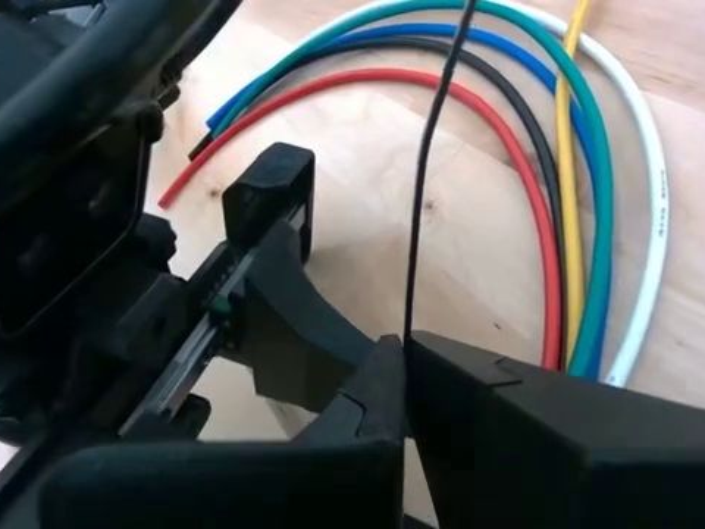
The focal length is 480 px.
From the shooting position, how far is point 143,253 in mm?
125

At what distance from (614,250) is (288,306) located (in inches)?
3.97

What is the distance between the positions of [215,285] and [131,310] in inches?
1.31

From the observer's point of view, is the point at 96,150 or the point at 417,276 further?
the point at 417,276

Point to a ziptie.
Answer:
(422, 175)

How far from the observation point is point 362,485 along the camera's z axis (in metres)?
0.040

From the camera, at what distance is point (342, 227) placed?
0.210 m

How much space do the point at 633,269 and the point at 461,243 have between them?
5.7 cm

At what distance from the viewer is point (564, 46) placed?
17.5 centimetres

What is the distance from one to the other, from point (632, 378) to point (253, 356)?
10.9cm

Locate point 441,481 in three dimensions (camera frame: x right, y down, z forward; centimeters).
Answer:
(1.7, 4.1, 8.9)

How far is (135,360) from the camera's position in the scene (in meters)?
0.109

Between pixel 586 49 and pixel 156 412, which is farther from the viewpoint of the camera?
pixel 586 49

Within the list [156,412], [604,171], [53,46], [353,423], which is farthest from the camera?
[604,171]

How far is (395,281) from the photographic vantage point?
0.185 metres

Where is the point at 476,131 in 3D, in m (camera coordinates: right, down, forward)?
(0.049, -0.053, 0.189)

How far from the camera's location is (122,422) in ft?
0.358

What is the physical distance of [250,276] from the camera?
0.127 meters
